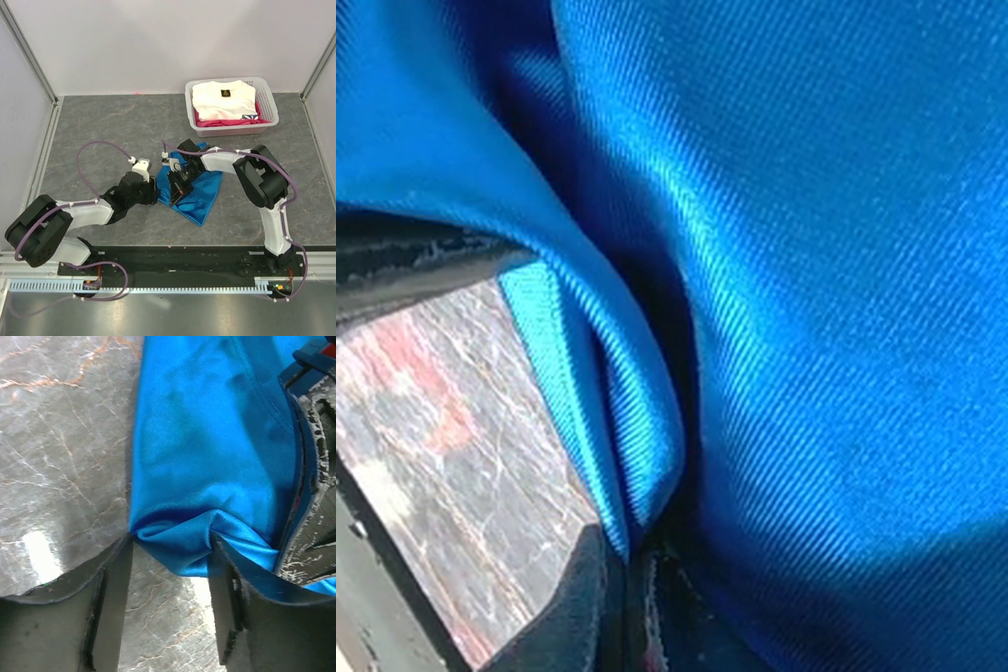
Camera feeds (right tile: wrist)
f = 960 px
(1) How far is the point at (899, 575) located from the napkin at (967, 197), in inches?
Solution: I get 1.7 inches.
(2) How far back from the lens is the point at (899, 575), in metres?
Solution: Somewhere near 0.102 metres.
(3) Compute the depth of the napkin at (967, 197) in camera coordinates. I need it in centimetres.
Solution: It's about 8.3 centimetres away.
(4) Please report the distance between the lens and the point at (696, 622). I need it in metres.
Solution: About 0.101 metres from the camera.
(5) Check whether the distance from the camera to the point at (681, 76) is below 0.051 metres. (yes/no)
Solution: No.
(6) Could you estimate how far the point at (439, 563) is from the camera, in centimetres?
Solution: Its depth is about 24.6 centimetres.
